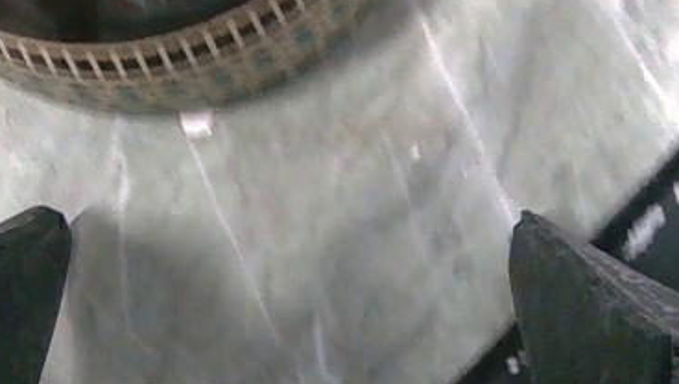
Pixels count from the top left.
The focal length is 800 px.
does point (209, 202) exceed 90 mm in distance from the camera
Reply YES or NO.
YES
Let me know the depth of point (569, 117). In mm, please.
It's roughly 156 mm from the lens.
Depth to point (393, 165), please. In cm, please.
16 cm, roughly.
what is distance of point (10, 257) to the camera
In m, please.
Point (10, 257) sits about 0.12 m away.
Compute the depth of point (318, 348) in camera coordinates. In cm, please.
That's 16 cm.
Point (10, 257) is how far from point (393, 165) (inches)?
3 in or so.
